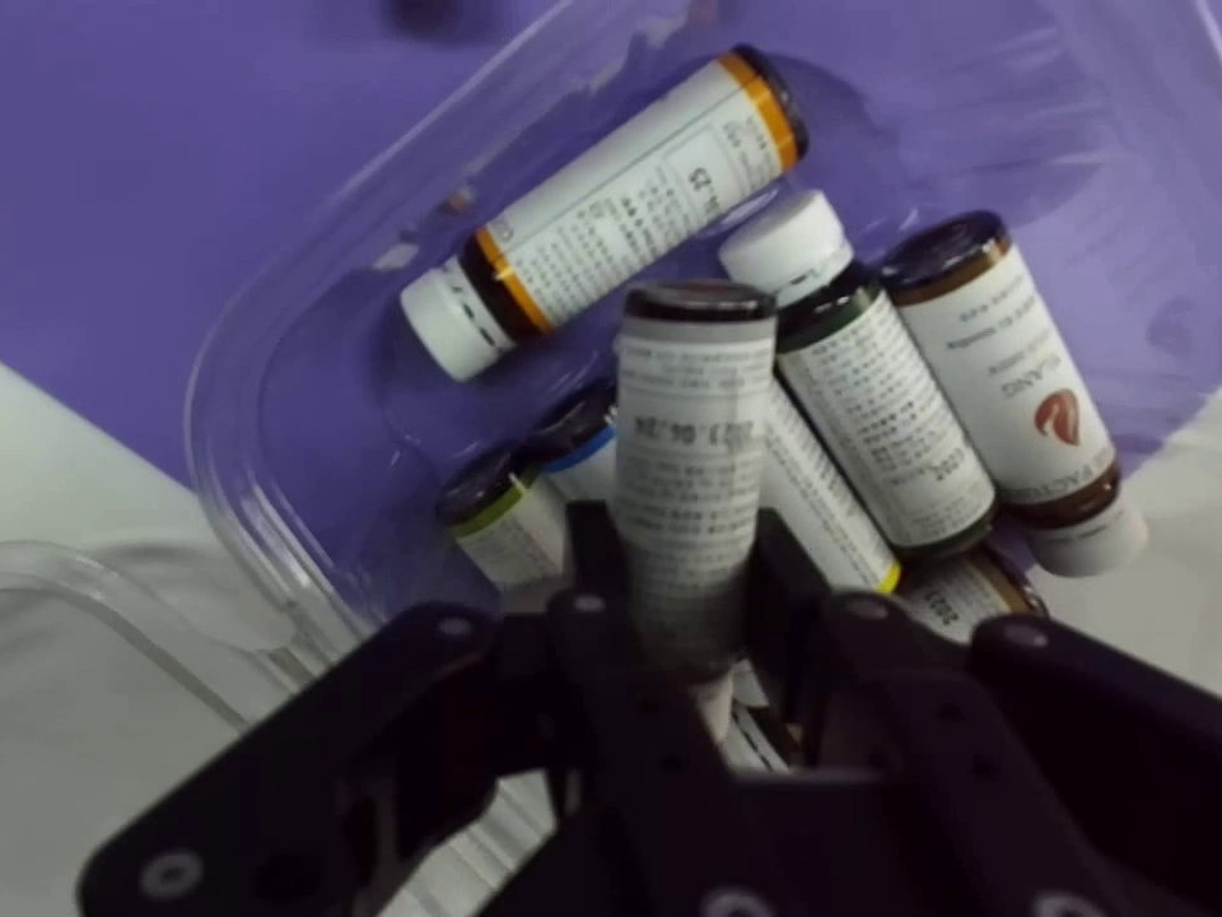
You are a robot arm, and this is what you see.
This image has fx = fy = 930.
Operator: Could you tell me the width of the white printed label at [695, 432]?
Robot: about 22 mm
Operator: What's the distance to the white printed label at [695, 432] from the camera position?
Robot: about 143 mm
